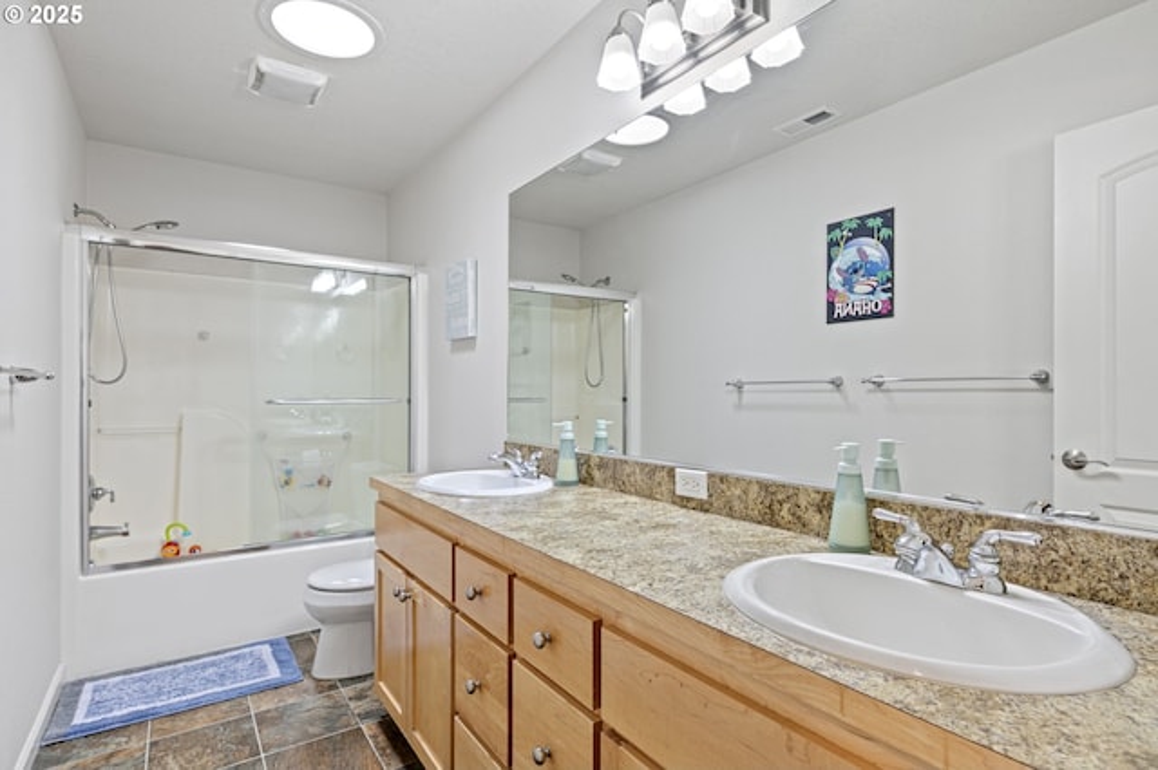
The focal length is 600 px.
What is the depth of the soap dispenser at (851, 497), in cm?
113.4
